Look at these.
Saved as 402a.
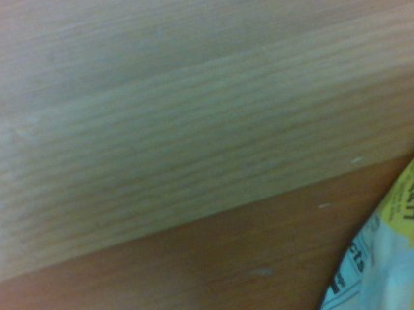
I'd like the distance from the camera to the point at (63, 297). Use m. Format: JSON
{"result_m": 0.160}
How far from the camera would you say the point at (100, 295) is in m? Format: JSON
{"result_m": 0.161}
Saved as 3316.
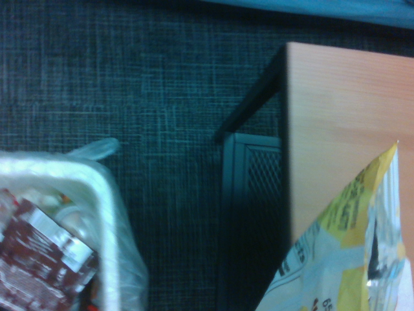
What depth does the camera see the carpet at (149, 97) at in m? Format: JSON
{"result_m": 0.818}
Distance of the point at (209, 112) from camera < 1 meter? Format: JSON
{"result": true}
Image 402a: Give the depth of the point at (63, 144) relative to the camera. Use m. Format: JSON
{"result_m": 0.154}
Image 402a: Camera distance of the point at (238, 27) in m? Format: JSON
{"result_m": 0.155}
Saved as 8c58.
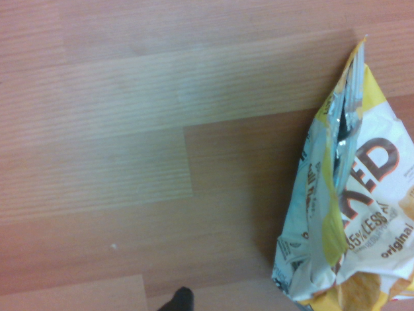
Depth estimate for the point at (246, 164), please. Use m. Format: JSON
{"result_m": 0.218}
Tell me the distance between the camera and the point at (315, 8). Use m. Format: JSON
{"result_m": 0.209}
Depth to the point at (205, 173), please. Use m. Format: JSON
{"result_m": 0.218}
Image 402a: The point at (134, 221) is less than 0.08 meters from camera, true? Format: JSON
{"result": false}
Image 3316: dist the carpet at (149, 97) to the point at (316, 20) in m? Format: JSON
{"result_m": 0.416}
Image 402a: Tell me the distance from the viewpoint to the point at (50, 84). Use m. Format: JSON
{"result_m": 0.151}
